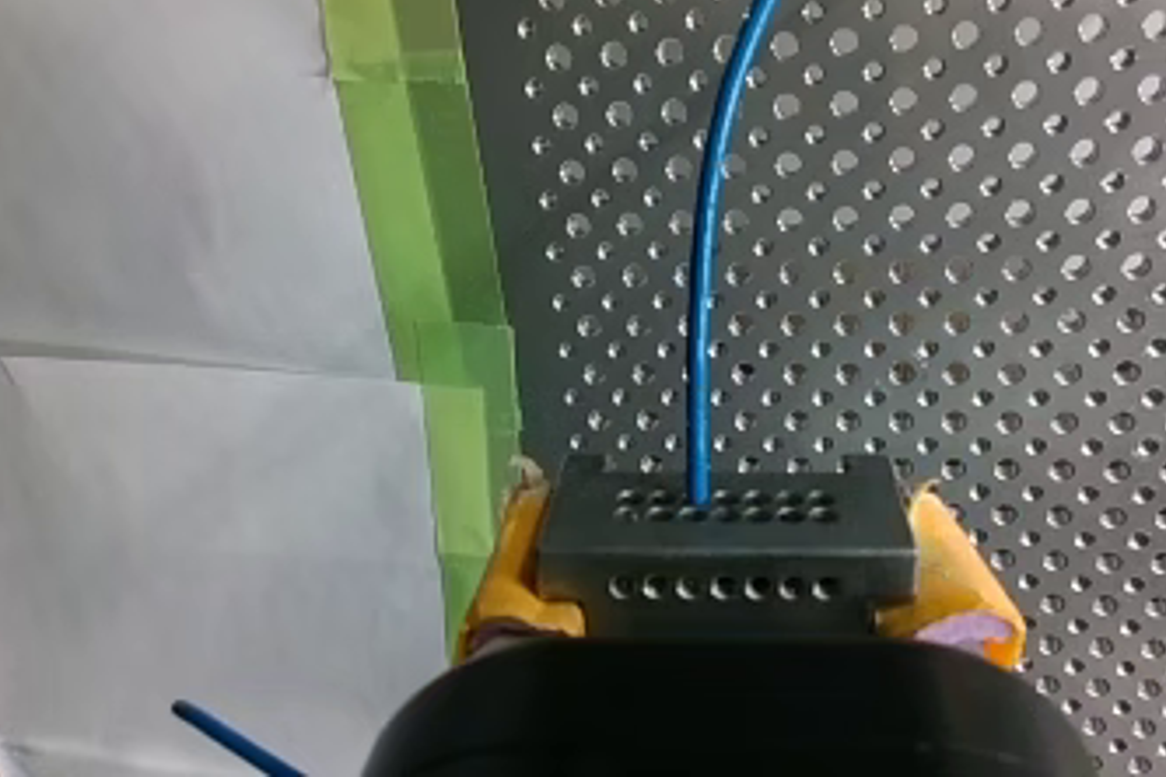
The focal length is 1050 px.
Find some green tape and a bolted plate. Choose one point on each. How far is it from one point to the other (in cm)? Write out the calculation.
Green tape: at (397, 68), depth ≈ 38.2 cm
Bolted plate: at (1083, 257), depth ≈ 37.7 cm
Offset across the image ≈ 25.5 cm
Depth offset = 38.2 − 37.7 = 0.5 cm
Total distance = √(offset across the image² + depth offset²) = √(25.5² + 0.5²) = 25.5 cm
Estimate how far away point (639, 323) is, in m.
0.409
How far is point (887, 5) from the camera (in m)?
0.350
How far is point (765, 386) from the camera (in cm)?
40.9
